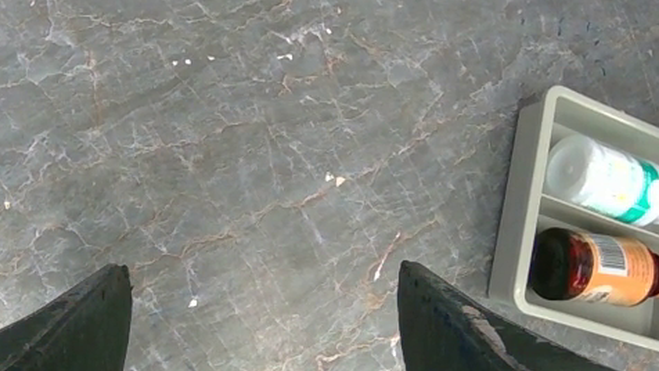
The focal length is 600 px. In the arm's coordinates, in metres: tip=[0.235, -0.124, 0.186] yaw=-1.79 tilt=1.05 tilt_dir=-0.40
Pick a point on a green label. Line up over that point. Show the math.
Green label: at (641, 206)
Going straight down, the gripper lands at: (164, 283)
Error right in the image: about 0.290 m
Error up in the image: about 0.045 m
Image right, in the arm's axes = (cos(yaw), sin(yaw)) = (cos(-1.79), sin(-1.79)) = (-0.217, -0.976)
Image up, in the arm's axes = (-sin(yaw), cos(yaw)) = (0.976, -0.217)
Move = error right * image right + error up * image up = 0.290 * (-0.217, -0.976) + 0.045 * (0.976, -0.217) = (-0.019, -0.293) m
Target = tip + move = (0.235, -0.124) + (-0.019, -0.293) = (0.216, -0.417) m
Length of the move = sqrt((-0.019)^2 + (-0.293)^2) = 0.294 m
Already lined up (within 0.02 m)? 0.294 >= 0.02, so no
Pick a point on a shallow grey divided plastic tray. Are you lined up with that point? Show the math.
Shallow grey divided plastic tray: at (658, 324)
Going straight down, the gripper lands at: (164, 283)
Error right in the image: about 0.342 m
Error up in the image: about -0.030 m
Image right, in the arm's axes = (cos(yaw), sin(yaw)) = (cos(-1.79), sin(-1.79)) = (-0.217, -0.976)
Image up, in the arm's axes = (-sin(yaw), cos(yaw)) = (0.976, -0.217)
Move = error right * image right + error up * image up = 0.342 * (-0.217, -0.976) + (-0.030) * (0.976, -0.217) = (-0.103, -0.327) m
Target = tip + move = (0.235, -0.124) + (-0.103, -0.327) = (0.132, -0.451) m
Length of the move = sqrt((-0.103)^2 + (-0.327)^2) = 0.343 m
Lined up (within 0.02 m)? 0.343 >= 0.02, so no
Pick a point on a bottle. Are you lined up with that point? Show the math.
Bottle: at (591, 267)
Going straight down, the gripper lands at: (164, 283)
Error right in the image: about 0.243 m
Error up in the image: about 0.007 m
Image right, in the arm's axes = (cos(yaw), sin(yaw)) = (cos(-1.79), sin(-1.79)) = (-0.217, -0.976)
Image up, in the arm's axes = (-sin(yaw), cos(yaw)) = (0.976, -0.217)
Move = error right * image right + error up * image up = 0.243 * (-0.217, -0.976) + 0.007 * (0.976, -0.217) = (-0.046, -0.239) m
Target = tip + move = (0.235, -0.124) + (-0.046, -0.239) = (0.189, -0.363) m
Length of the move = sqrt((-0.046)^2 + (-0.239)^2) = 0.243 m
Lined up (within 0.02 m)? 0.243 >= 0.02, so no
